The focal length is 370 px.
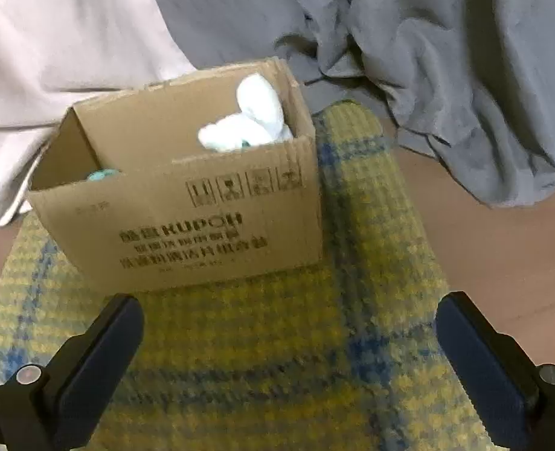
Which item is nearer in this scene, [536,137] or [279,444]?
[279,444]

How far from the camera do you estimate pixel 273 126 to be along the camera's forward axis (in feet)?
1.016

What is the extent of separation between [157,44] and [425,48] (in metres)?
0.359

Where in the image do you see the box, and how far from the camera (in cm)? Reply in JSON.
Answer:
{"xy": [215, 229], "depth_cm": 29.5}

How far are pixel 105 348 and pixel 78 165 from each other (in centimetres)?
31.6

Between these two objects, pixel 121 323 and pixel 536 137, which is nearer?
pixel 121 323

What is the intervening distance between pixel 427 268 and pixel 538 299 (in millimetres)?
122

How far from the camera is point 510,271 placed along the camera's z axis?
0.320 metres

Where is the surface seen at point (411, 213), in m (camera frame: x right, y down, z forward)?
(0.143, -0.011, 0.382)

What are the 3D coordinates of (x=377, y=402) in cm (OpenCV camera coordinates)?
(7.6, 13.8, 25.9)

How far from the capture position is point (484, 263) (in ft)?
1.093

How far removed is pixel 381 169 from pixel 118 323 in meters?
0.389

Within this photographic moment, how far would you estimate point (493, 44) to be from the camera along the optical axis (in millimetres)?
358

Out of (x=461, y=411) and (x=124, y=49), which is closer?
(x=461, y=411)

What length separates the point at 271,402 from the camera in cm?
27.2

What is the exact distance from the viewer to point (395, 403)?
255mm

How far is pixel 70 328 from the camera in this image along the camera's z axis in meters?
0.335

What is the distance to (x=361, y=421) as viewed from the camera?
25.1 cm
